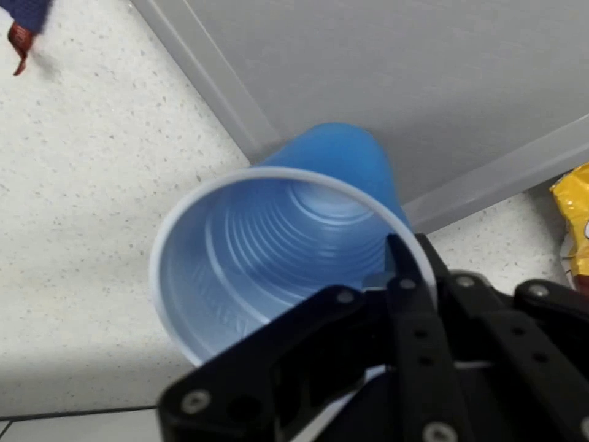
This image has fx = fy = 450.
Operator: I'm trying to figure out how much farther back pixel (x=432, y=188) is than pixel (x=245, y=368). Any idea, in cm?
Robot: The gap is 19.7 cm.
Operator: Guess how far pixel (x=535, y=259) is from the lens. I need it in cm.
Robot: Roughly 31.0 cm from the viewpoint.
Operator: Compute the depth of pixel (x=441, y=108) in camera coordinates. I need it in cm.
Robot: Pixel (x=441, y=108) sits about 26.4 cm away.
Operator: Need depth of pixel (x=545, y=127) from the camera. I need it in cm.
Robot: Pixel (x=545, y=127) sits about 26.0 cm away.
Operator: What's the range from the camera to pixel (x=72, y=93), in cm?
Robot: 29.8 cm or so.
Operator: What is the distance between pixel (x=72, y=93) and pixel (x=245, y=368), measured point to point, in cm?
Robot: ~26.8 cm
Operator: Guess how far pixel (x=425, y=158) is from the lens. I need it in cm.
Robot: 28.2 cm, roughly.
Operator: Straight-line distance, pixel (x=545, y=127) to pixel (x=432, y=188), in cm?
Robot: I'd say 7.6 cm.
